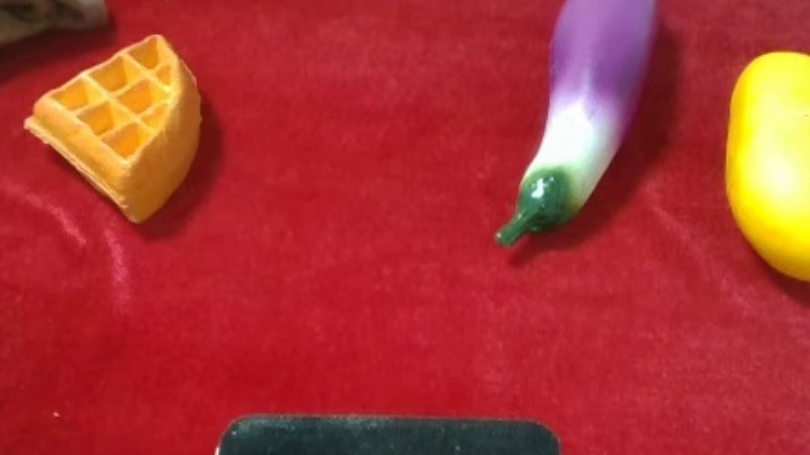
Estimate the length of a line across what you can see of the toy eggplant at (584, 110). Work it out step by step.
Real size ~ 3.7 cm
Edge pixels: (551, 101), (628, 122)
Size in pixels = sqrt((628 - 551)**2 + (122 - 101)**2) = 80 px
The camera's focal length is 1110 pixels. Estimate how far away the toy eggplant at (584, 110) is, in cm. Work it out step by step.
Distance = focal length * real size / size in pixels = 1110 * 3.7 / 80 = 51.3 cm
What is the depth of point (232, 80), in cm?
58.8
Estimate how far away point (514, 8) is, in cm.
62.9
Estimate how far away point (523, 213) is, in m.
0.497
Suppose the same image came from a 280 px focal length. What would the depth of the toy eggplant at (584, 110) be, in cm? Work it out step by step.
Distance = focal length * real size / size in pixels = 280 * 3.7 / 80 = 12.9 cm
